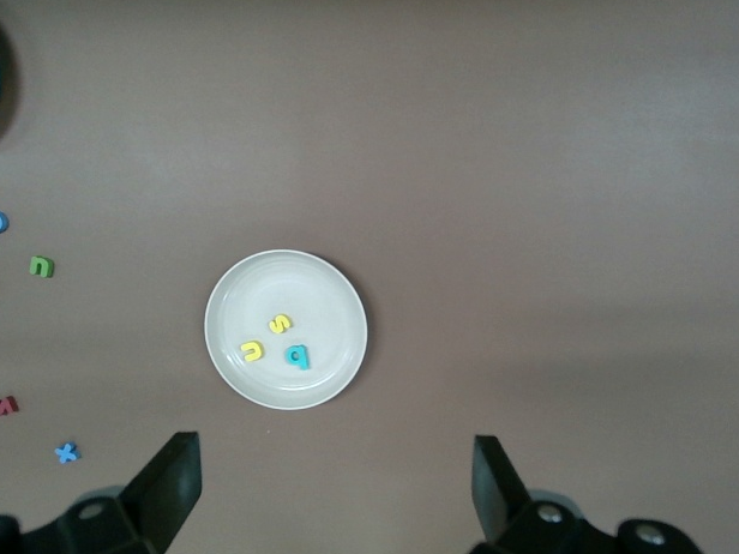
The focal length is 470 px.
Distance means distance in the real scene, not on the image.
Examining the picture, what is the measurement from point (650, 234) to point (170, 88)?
23.49 inches

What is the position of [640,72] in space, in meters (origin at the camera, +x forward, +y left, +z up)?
(0.519, -0.306, 0.232)

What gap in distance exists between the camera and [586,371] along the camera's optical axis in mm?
564

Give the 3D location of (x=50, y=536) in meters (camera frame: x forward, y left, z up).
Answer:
(0.102, 0.070, -0.057)

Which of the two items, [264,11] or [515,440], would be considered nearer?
[264,11]

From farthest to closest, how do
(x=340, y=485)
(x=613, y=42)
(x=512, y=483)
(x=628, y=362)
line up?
(x=340, y=485) → (x=628, y=362) → (x=613, y=42) → (x=512, y=483)

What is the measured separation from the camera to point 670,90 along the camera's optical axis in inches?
20.45

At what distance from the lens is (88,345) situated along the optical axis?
60.5 centimetres

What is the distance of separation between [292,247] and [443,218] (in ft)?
0.61

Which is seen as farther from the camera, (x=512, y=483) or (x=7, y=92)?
(x=7, y=92)

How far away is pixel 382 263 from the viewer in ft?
1.85

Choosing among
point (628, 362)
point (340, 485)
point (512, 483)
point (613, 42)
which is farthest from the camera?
point (340, 485)

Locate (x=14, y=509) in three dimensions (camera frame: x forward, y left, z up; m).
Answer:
(0.641, 0.491, -0.322)

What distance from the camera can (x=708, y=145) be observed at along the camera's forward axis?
524 mm

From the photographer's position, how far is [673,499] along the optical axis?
22.67 inches

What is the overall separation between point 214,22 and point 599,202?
0.50 m

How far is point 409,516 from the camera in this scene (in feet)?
1.98

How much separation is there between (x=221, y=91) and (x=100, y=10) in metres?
0.17

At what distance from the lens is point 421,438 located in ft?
1.93

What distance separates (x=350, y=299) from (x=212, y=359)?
185 mm

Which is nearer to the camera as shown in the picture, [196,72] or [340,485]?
[196,72]

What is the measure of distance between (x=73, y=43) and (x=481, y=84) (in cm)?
49.1

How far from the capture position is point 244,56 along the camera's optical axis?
546 millimetres
